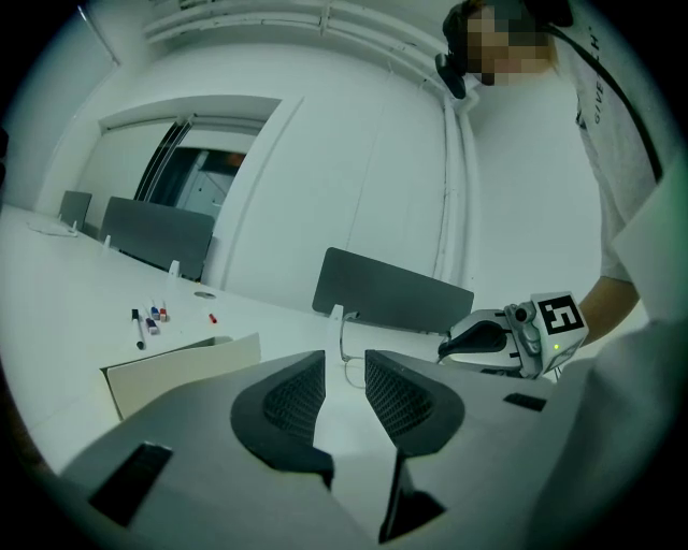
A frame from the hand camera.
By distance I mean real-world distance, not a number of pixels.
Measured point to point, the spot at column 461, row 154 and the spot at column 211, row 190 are 75 in apart.
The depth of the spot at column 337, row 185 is 28 in.
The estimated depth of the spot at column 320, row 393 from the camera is 4 in.
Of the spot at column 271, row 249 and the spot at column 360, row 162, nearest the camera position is the spot at column 271, row 249.
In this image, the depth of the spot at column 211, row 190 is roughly 35 in.
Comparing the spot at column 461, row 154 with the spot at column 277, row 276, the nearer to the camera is the spot at column 277, row 276.
